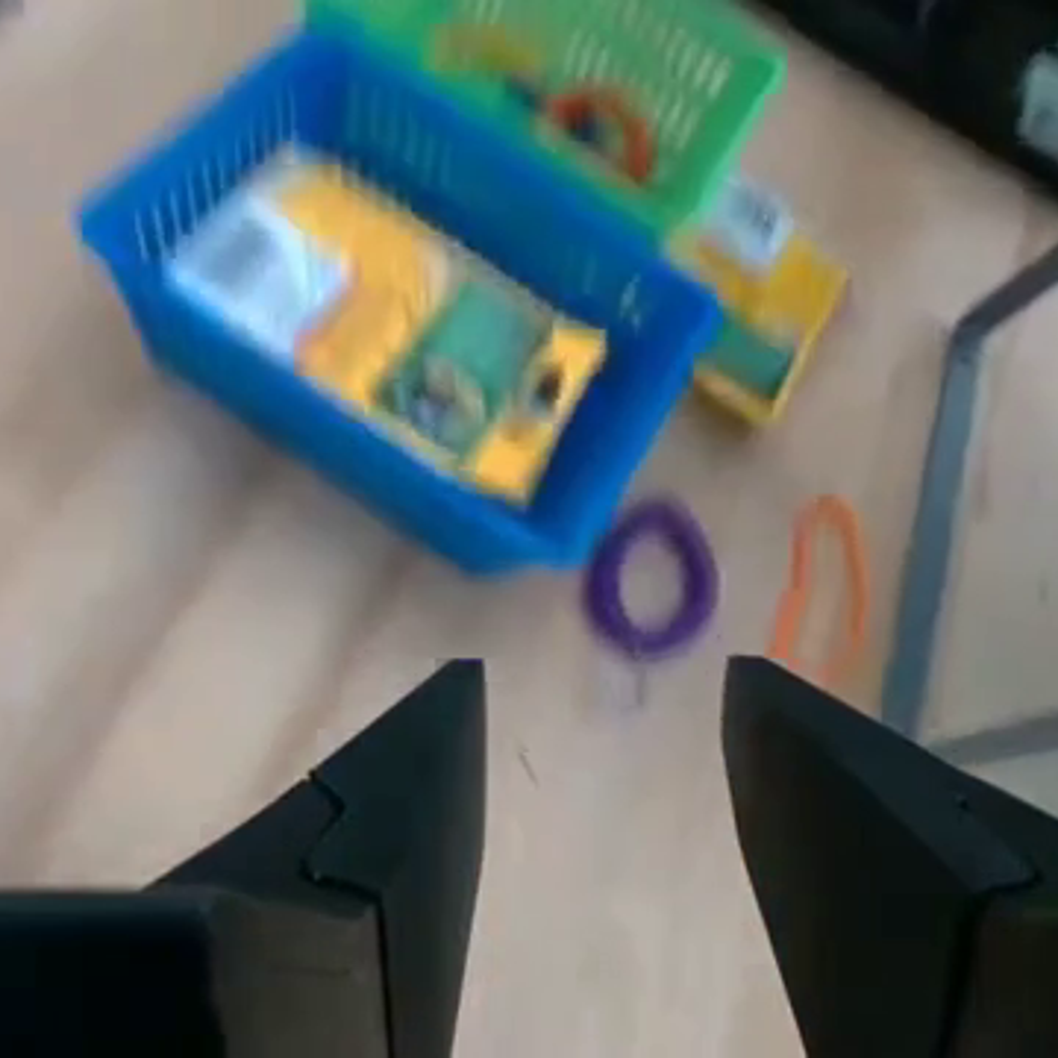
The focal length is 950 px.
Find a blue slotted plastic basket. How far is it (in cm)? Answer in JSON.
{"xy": [324, 98], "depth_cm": 29.5}
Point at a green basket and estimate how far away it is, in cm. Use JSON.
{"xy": [677, 54], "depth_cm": 36.3}
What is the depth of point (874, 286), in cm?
41.6
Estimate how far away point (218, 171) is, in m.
0.272
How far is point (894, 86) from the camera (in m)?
0.467
